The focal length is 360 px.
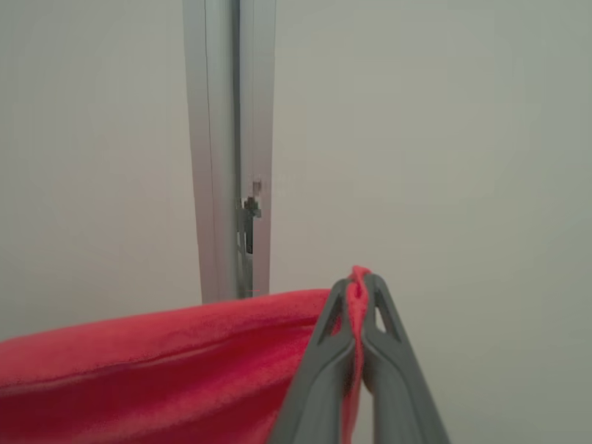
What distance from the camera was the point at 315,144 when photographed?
1.076 feet

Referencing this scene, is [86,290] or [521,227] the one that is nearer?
[521,227]

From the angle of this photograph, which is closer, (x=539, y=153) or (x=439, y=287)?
(x=539, y=153)

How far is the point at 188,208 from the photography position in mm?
373

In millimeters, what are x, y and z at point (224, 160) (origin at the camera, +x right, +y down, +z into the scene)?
(-65, -56, 352)

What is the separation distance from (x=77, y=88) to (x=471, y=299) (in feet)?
1.354

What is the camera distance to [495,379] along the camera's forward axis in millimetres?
344

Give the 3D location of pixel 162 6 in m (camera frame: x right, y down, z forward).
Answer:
(-0.107, -0.175, 0.326)

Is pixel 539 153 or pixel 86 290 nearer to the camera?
pixel 539 153

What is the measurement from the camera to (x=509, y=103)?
27.5 cm

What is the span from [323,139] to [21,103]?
0.285 m

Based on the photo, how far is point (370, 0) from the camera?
28.5 cm

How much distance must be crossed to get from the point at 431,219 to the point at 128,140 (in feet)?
0.947

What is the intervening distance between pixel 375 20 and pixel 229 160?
171 mm

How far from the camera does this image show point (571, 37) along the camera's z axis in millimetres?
251

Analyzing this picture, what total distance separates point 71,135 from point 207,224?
0.147 metres

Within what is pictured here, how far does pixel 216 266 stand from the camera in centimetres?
38.7

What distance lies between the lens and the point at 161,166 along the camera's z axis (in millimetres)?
367

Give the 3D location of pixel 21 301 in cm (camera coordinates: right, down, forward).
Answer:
(-31.4, 9.3, 45.3)

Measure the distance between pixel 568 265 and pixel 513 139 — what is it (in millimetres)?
129

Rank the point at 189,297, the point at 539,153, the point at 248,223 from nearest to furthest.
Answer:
the point at 539,153, the point at 248,223, the point at 189,297

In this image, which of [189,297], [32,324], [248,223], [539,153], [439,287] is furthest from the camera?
[32,324]

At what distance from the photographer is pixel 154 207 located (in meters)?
0.380
